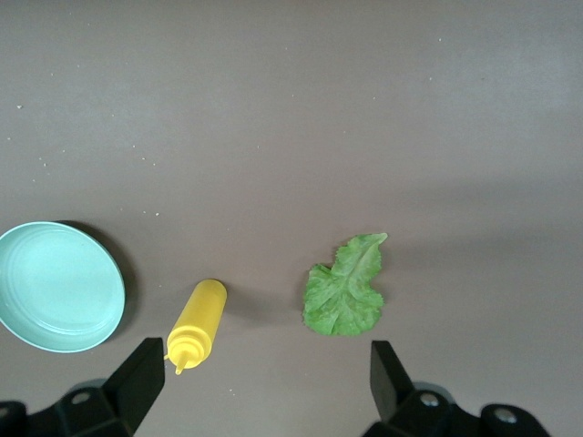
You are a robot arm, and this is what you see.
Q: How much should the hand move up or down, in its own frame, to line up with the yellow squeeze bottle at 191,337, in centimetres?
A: 8.2 centimetres down
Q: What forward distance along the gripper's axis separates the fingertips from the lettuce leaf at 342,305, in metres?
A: 0.326 metres
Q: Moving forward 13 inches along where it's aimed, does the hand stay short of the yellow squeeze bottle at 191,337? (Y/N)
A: N
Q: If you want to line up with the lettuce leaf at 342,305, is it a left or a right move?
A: Right
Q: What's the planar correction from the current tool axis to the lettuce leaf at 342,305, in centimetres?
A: 8.4 centimetres to the right / 10.0 centimetres down
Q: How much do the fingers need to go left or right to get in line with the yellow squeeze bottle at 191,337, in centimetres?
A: 9.1 centimetres to the left
